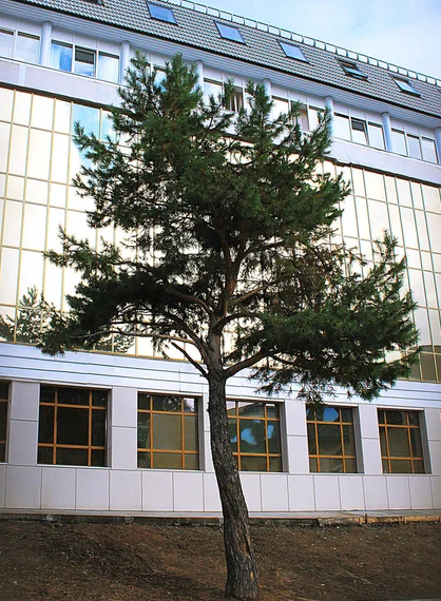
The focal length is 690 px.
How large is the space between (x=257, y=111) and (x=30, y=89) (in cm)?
1175

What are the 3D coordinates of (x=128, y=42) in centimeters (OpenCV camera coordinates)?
(-322, -900, 2414)

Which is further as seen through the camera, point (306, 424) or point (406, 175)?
point (406, 175)

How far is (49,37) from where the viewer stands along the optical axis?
23.0 meters

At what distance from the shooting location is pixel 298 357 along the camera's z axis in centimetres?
1221

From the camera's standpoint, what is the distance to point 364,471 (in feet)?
76.5

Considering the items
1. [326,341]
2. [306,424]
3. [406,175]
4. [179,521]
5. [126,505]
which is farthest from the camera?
[406,175]

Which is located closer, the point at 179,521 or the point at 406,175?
the point at 179,521

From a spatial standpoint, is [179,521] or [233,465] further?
[179,521]

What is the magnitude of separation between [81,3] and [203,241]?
49.3ft

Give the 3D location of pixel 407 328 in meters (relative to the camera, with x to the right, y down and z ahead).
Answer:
(3.18, 0.47, 11.74)

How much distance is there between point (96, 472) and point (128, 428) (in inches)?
63.1

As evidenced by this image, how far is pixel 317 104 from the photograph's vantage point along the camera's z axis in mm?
27582

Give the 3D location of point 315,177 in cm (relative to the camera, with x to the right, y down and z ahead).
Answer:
(182, -234, 1318)

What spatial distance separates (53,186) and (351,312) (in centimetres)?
1281

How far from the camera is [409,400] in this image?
25099mm

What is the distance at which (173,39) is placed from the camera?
24.6m

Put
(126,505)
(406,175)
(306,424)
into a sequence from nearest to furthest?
1. (126,505)
2. (306,424)
3. (406,175)

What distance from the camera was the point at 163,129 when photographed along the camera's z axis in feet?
38.0

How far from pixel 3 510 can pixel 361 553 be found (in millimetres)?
8646

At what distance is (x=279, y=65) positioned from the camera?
2667 cm

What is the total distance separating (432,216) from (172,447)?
14468 mm

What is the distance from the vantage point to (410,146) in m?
29.1
